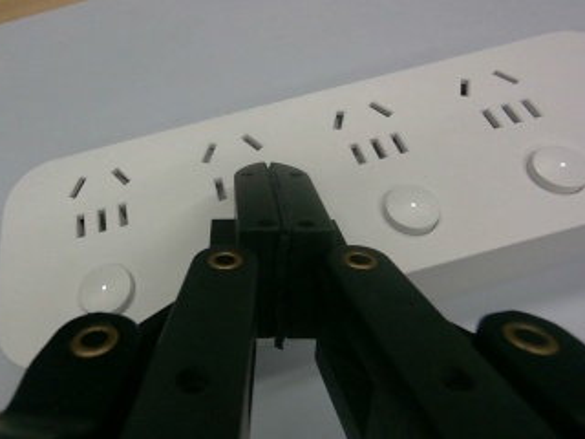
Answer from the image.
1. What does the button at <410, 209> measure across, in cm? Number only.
1.5
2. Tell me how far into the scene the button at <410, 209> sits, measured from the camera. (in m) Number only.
0.105
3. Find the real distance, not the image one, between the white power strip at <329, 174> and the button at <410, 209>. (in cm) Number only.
2.4
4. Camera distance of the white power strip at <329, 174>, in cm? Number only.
11.5
